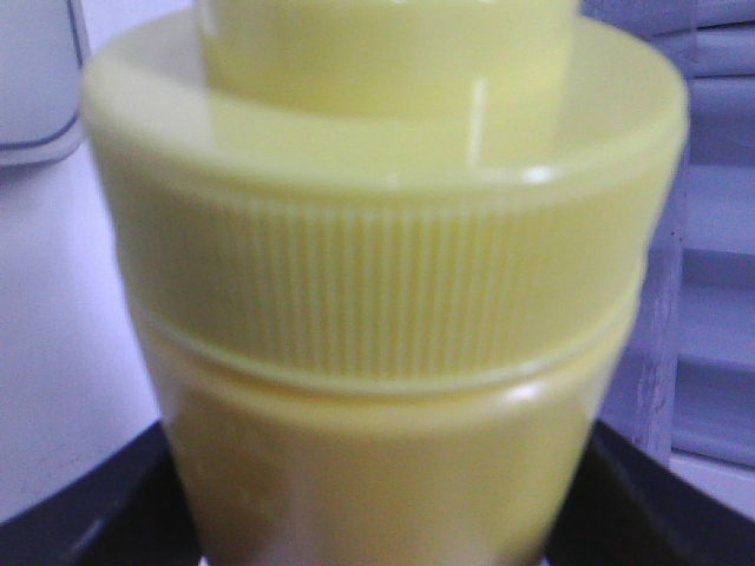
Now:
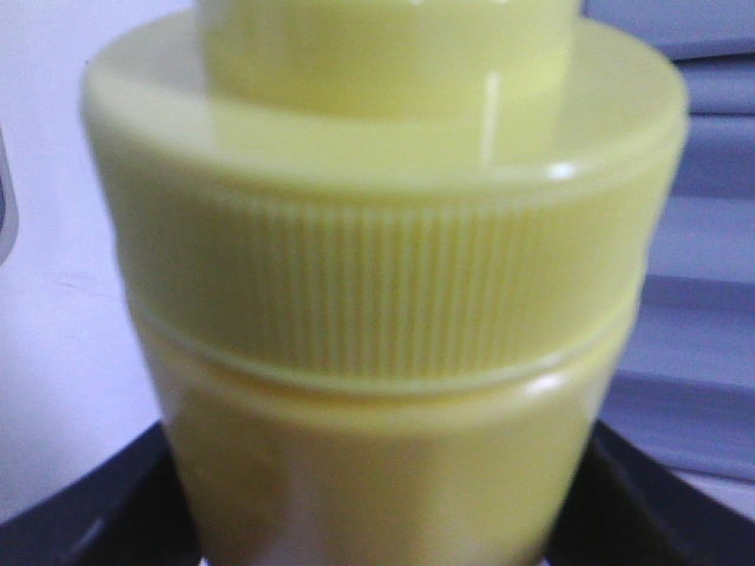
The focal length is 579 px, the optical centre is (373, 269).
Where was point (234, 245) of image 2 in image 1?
moved
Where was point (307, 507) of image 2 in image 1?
on the gripper
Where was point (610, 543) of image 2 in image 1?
on the gripper
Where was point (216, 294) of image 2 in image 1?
moved
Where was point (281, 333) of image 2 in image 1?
moved
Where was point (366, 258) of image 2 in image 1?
moved
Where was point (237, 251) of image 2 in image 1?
moved
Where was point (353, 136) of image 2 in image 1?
moved
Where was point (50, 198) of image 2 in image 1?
hidden
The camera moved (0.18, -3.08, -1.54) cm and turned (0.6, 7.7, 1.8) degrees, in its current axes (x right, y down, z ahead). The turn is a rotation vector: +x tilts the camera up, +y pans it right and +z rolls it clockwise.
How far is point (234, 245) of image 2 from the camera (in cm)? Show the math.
Match in image 1: it moved, so can't triangulate
Depth ≈ 4.0 cm
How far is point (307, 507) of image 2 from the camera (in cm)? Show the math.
Match in image 1: it moves with the camera, so can't triangulate
Depth ≈ 4.5 cm
